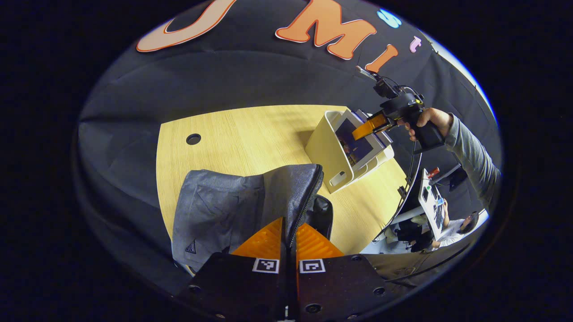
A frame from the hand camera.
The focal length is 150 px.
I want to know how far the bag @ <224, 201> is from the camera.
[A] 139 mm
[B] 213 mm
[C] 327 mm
C
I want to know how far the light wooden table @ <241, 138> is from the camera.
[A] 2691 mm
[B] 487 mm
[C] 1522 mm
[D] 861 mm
B
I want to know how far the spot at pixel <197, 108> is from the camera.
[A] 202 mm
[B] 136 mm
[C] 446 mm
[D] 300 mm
C
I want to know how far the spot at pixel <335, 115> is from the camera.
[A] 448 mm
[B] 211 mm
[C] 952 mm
A
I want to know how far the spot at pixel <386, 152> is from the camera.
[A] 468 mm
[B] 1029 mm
A
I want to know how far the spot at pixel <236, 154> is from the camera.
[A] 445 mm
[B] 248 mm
A
